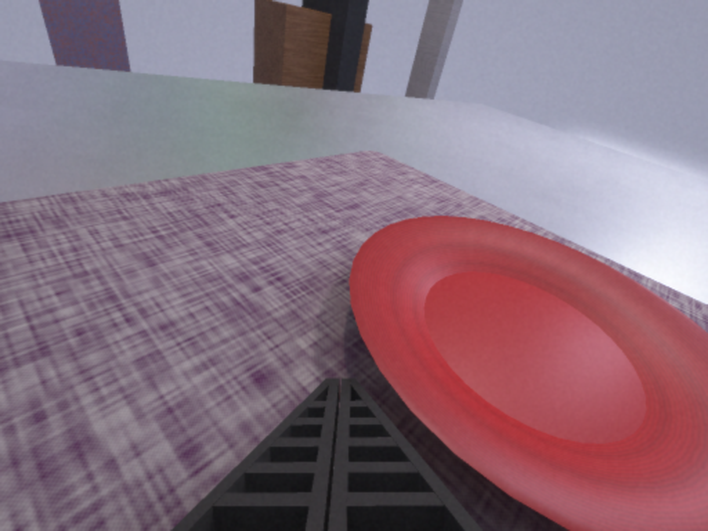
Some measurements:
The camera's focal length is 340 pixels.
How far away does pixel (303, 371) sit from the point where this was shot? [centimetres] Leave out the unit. 12.4
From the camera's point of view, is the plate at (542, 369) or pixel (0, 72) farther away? pixel (0, 72)
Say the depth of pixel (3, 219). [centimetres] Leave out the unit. 16.0
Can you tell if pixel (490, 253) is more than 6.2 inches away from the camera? yes
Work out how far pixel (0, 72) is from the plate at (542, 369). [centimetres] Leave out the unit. 53.7
